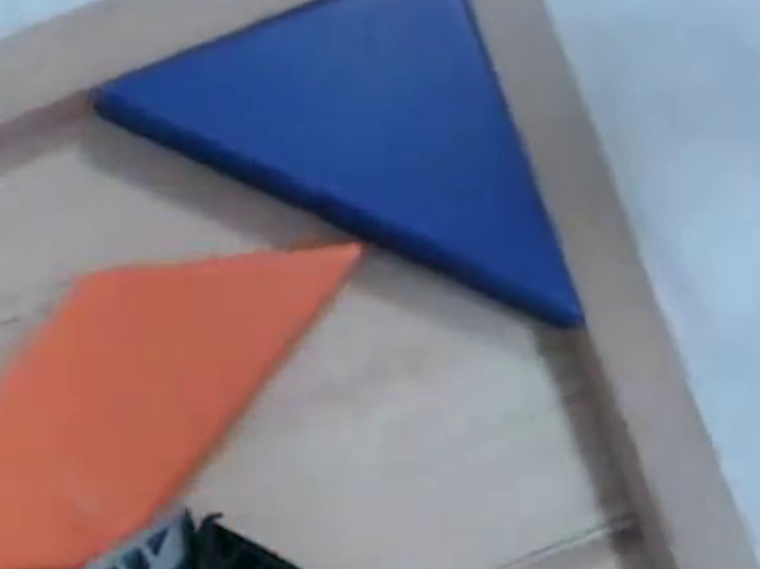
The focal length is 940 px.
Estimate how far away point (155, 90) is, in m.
0.114
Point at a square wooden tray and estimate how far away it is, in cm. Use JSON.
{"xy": [627, 424], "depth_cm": 12.3}
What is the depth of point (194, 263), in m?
0.119
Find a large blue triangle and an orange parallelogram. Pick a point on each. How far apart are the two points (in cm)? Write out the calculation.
Large blue triangle: at (365, 109), depth ≈ 11.5 cm
Orange parallelogram: at (96, 411), depth ≈ 11.9 cm
Offset in the image plane ≈ 5.0 cm
Depth offset = 11.9 - 11.5 = 0.4 cm
Distance = √(offset in the image plane² + depth offset²) = √(5.0² + 0.4²) = 5.0 cm
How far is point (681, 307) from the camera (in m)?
0.128
